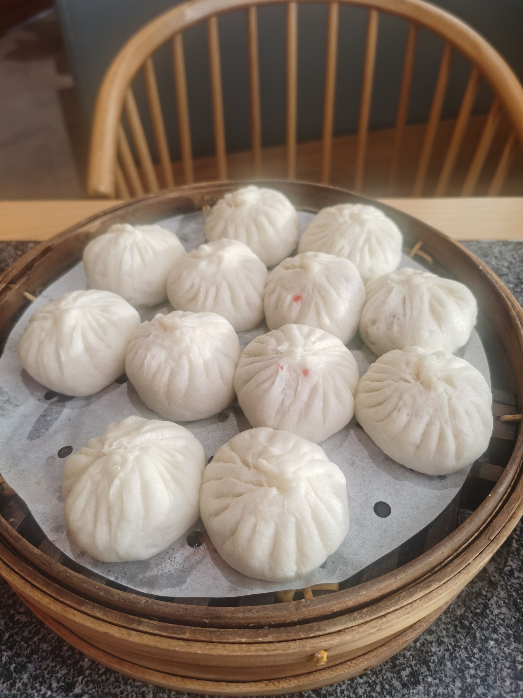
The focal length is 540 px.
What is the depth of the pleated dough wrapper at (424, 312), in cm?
33.8
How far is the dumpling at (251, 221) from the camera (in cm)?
40.4
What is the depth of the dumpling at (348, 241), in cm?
38.7
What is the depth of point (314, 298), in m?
0.327
